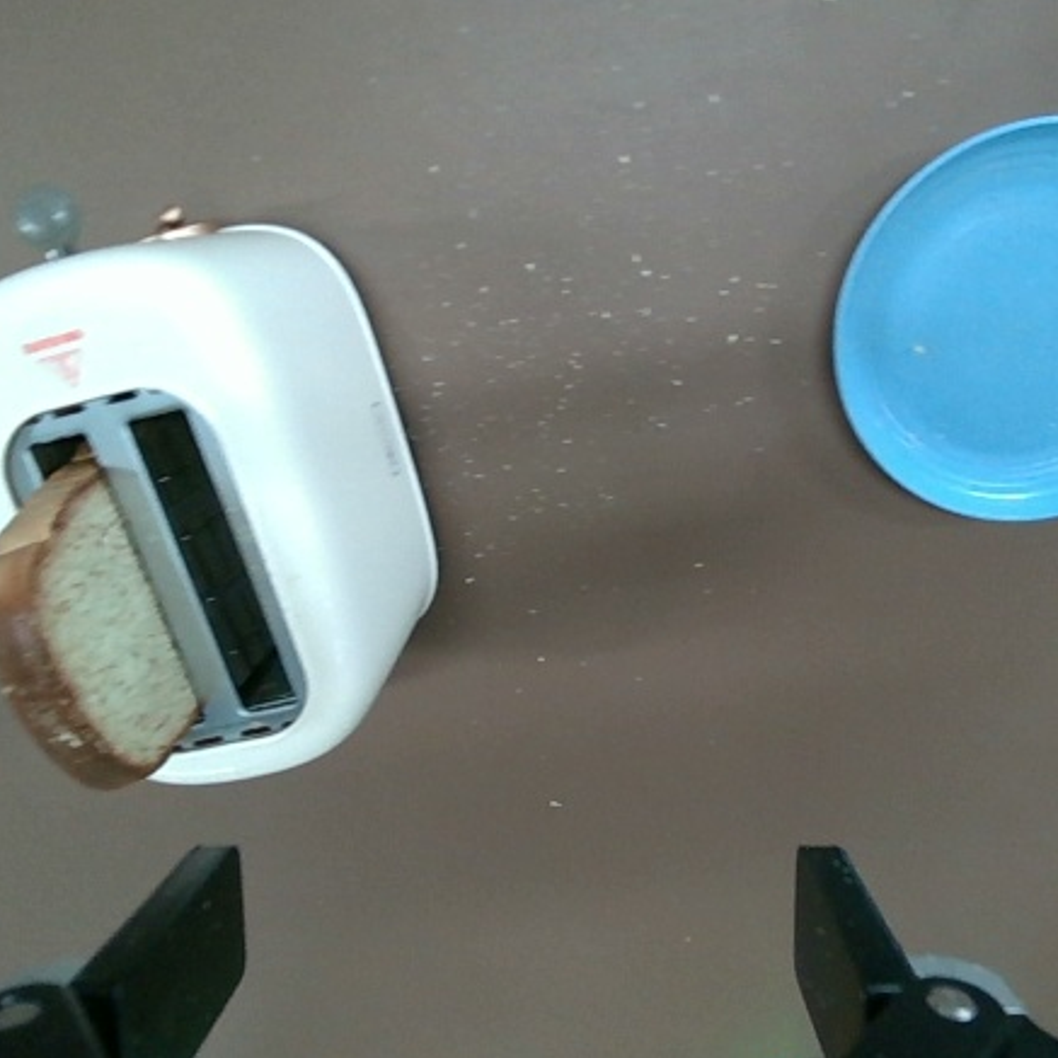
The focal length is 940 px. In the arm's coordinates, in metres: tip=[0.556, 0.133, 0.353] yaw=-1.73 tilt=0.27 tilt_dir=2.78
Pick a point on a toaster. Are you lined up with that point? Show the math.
Toaster: at (204, 357)
Spot straight below the gripper: (598, 397)
Offset right in the picture ≈ -0.137 m
Offset up in the picture ≈ 0.054 m
Picture right, in the arm's axes = (cos(yaw), sin(yaw)) = (cos(-1.73), sin(-1.73)) = (-0.159, -0.987)
Picture up, in the arm's axes = (-sin(yaw), cos(yaw)) = (0.987, -0.159)
Move = offset right * picture right + offset up * picture up = -0.137 * (-0.159, -0.987) + 0.054 * (0.987, -0.159) = (0.075, 0.127) m
Goal = tip + move = (0.556, 0.133) + (0.075, 0.127) = (0.631, 0.260) m
Distance to move = sqrt(0.075^2 + 0.127^2) = 0.147 m
Lined up (within 0.02 m)? 0.147 >= 0.02, so no
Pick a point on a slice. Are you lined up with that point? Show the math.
Slice: at (76, 635)
Spot straight below the gripper: (598, 397)
Offset right in the picture ≈ -0.170 m
Offset up in the picture ≈ -0.030 m
Picture right, in the arm's axes = (cos(yaw), sin(yaw)) = (cos(-1.73), sin(-1.73)) = (-0.159, -0.987)
Picture up, in the arm's axes = (-sin(yaw), cos(yaw)) = (0.987, -0.159)
Move = offset right * picture right + offset up * picture up = -0.170 * (-0.159, -0.987) + (-0.030) * (0.987, -0.159) = (-0.003, 0.173) m
Goal = tip + move = (0.556, 0.133) + (-0.003, 0.173) = (0.553, 0.306) m
Distance to move = sqrt((-0.003)^2 + 0.173^2) = 0.173 m
Lined up (within 0.02 m)? 0.173 >= 0.02, so no
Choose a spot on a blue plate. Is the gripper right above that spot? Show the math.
Blue plate: at (1039, 332)
Spot straight below the gripper: (598, 397)
Offset right in the picture ≈ 0.224 m
Offset up in the picture ≈ 0.034 m
Picture right, in the arm's axes = (cos(yaw), sin(yaw)) = (cos(-1.73), sin(-1.73)) = (-0.159, -0.987)
Picture up, in the arm's axes = (-sin(yaw), cos(yaw)) = (0.987, -0.159)
Move = offset right * picture right + offset up * picture up = 0.224 * (-0.159, -0.987) + 0.034 * (0.987, -0.159) = (-0.002, -0.226) m
Goal = tip + move = (0.556, 0.133) + (-0.002, -0.226) = (0.554, -0.093) m
Distance to move = sqrt((-0.002)^2 + (-0.226)^2) = 0.226 m
Lined up (within 0.02 m)? 0.226 >= 0.02, so no
